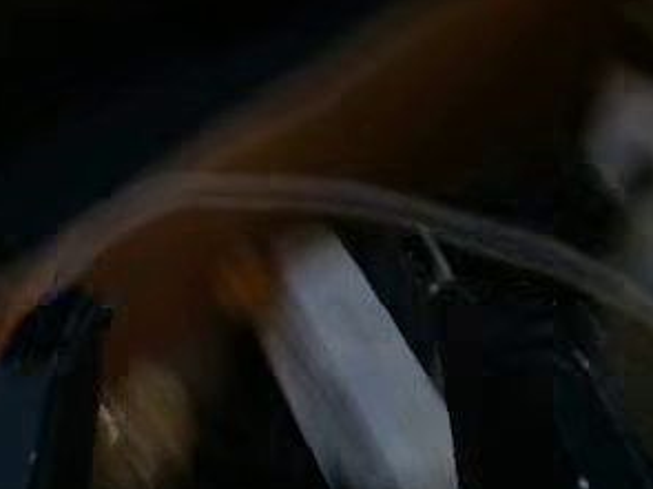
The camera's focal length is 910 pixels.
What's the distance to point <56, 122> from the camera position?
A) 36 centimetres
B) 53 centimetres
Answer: A
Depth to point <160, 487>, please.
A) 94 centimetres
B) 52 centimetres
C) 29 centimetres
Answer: C
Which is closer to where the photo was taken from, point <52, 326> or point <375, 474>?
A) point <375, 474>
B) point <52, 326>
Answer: B
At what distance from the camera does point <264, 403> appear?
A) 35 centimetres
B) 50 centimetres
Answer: A
